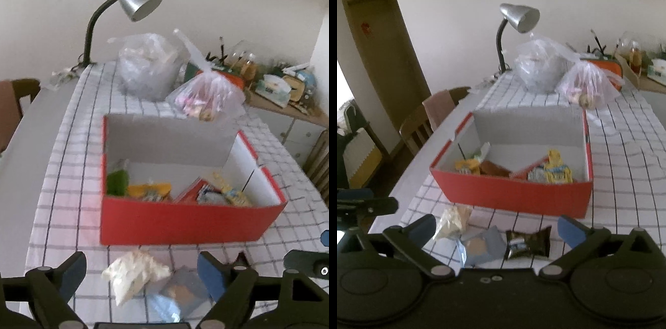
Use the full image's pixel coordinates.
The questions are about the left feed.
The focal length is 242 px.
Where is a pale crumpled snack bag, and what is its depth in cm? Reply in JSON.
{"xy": [134, 275], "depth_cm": 28.8}
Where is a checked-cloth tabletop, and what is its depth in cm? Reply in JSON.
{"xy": [67, 190], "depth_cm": 42.5}
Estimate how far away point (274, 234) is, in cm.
42.6
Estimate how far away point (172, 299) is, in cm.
29.2
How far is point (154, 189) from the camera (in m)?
0.318
